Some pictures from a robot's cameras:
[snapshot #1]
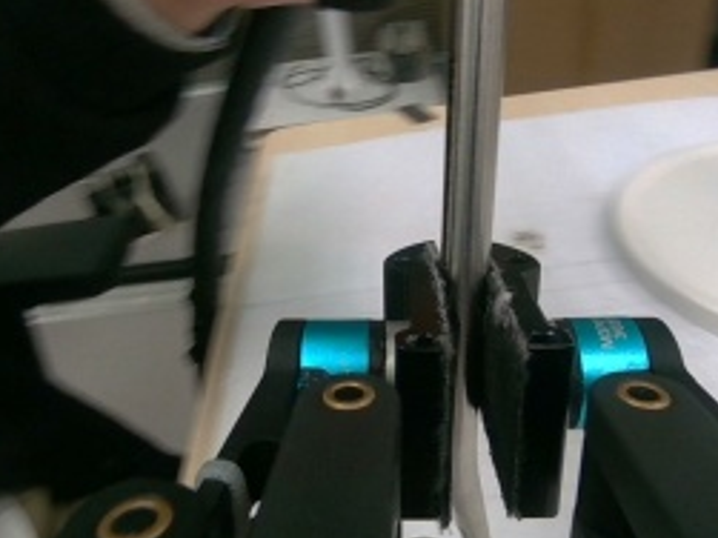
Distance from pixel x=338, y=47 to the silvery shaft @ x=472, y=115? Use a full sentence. In the real scene, the silvery shaft @ x=472, y=115 and pixel x=338, y=47 are separated by 101.9 inches, point to point.
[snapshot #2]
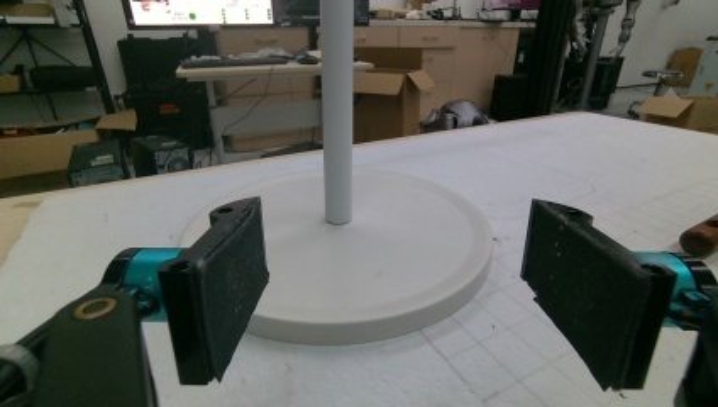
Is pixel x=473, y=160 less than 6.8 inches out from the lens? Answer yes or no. no
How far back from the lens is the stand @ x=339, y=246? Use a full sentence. In camera coordinates, the stand @ x=339, y=246 has a depth of 9.2 inches.
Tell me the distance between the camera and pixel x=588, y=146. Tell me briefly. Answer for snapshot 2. The z-distance from the camera to pixel x=588, y=146 is 18.3 inches.
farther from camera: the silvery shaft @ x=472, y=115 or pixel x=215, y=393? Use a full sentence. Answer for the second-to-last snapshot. Of the two, the silvery shaft @ x=472, y=115 and pixel x=215, y=393, the farther is pixel x=215, y=393.
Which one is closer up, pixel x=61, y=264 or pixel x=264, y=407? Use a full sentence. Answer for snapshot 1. Between pixel x=61, y=264 and pixel x=264, y=407, the lens is nearest to pixel x=264, y=407.
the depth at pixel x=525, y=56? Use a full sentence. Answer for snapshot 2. As far as I can tell, pixel x=525, y=56 is 137.5 inches from the camera.
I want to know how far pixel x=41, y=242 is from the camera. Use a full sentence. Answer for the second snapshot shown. The estimated depth of pixel x=41, y=242 from the camera is 10.3 inches.
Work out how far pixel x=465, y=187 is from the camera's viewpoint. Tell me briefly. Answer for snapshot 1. Pixel x=465, y=187 lies at roughly 3.6 inches from the camera.
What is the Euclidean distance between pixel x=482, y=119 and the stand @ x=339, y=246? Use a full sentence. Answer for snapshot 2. The straight-line distance between pixel x=482, y=119 and the stand @ x=339, y=246 is 99.8 inches.
